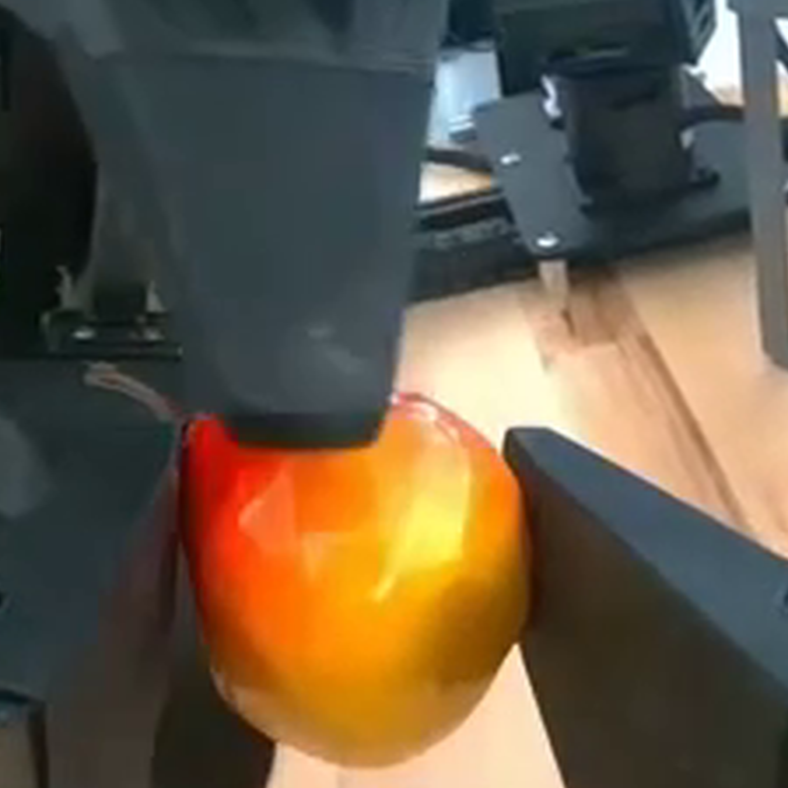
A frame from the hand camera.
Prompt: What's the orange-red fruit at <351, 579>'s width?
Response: About 0.026 m.

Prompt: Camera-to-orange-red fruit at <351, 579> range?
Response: About 0.083 m.

